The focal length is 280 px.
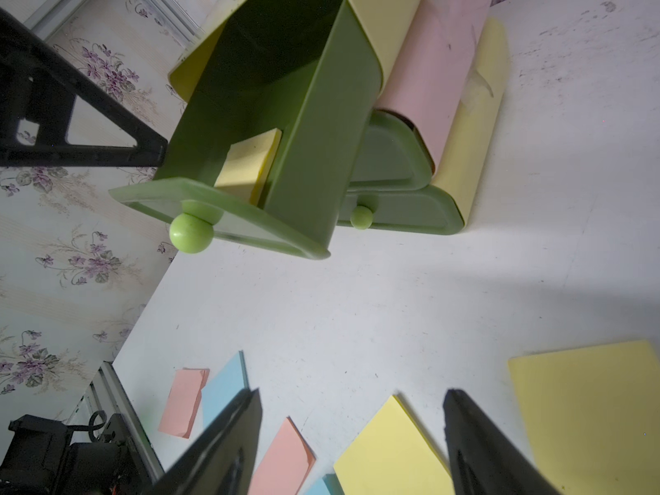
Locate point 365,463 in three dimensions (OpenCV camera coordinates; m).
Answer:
(0.029, 0.160, 0.220)

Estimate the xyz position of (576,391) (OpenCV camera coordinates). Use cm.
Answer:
(15.3, 8.3, 16.4)

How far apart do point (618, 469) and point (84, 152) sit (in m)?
0.33

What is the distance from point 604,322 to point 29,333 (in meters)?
0.87

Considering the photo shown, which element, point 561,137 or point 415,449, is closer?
point 415,449

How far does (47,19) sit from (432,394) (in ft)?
2.76

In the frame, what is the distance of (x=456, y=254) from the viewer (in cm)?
25.1

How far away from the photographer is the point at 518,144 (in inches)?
10.33

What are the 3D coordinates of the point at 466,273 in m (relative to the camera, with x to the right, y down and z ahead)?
(0.121, 0.021, 0.239)

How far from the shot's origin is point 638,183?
0.19 m

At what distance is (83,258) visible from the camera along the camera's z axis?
0.62 meters

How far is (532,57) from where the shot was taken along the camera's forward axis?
0.983 feet

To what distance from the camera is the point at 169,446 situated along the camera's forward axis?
0.38m

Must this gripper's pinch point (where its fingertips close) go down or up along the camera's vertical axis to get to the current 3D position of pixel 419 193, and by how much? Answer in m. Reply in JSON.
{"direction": "up", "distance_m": 0.090}

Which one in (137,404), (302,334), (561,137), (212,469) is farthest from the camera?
(137,404)

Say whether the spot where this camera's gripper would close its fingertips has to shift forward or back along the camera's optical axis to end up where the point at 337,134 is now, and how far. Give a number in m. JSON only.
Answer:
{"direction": "forward", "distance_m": 0.031}

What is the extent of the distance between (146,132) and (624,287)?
0.32 metres

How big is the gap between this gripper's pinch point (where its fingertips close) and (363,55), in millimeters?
140

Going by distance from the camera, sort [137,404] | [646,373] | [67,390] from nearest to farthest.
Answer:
1. [646,373]
2. [137,404]
3. [67,390]

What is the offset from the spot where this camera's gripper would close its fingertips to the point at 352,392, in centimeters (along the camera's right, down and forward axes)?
(1.5, 7.5, 16.1)

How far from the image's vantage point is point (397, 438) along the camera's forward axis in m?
0.21

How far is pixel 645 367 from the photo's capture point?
0.495 feet

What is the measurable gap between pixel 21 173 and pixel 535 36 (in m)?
0.86

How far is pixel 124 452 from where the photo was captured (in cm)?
41.5

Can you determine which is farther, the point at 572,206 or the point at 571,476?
the point at 572,206

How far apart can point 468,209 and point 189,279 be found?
1.750 ft

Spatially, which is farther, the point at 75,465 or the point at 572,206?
the point at 75,465
